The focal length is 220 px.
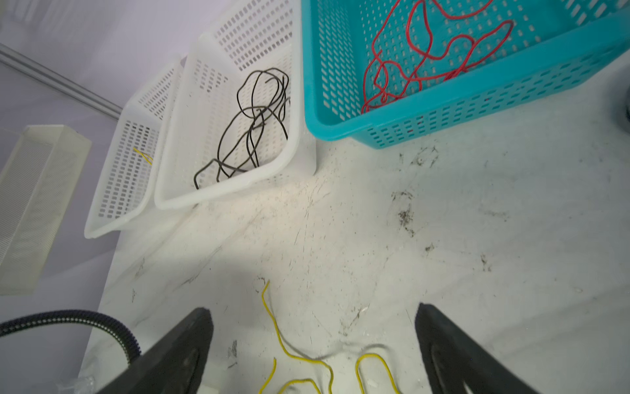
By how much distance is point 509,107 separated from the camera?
0.210 metres

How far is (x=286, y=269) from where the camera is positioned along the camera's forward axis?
297 mm

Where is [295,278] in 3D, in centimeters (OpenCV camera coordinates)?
(-2.0, 10.7, 28.6)

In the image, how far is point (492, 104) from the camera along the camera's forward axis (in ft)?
0.652

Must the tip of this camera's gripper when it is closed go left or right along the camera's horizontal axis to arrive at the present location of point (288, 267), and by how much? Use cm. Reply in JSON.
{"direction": "left", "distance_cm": 2.9}

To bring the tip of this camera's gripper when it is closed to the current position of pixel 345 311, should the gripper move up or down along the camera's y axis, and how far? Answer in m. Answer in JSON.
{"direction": "down", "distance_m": 0.073}

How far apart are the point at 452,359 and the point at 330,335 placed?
199mm

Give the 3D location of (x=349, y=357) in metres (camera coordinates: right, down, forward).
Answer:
(0.039, 0.161, 0.227)

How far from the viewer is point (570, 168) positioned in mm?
183

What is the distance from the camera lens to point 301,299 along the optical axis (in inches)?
10.76

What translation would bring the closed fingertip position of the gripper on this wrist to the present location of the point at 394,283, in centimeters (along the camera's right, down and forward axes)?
(8.6, 3.8, 13.1)

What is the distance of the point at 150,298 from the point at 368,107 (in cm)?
52.7

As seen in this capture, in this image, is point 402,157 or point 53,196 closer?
point 402,157

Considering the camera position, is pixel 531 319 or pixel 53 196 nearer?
pixel 531 319

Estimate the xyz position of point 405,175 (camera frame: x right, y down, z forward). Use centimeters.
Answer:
(10.7, -1.6, 25.2)

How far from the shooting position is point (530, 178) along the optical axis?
0.638 feet

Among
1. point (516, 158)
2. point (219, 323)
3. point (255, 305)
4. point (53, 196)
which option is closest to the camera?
point (516, 158)

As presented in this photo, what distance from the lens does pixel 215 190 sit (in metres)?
0.254

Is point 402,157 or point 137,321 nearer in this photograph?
point 402,157

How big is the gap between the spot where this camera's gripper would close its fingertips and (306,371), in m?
0.203

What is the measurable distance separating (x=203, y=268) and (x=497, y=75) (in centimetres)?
44.0

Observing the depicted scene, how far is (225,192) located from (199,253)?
21.9cm

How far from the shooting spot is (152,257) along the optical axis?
48.9 cm

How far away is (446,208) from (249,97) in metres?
0.404

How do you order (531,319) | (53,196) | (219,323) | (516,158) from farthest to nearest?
(53,196) → (219,323) → (516,158) → (531,319)

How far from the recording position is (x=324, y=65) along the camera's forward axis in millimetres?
248

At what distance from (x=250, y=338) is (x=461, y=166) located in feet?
1.048
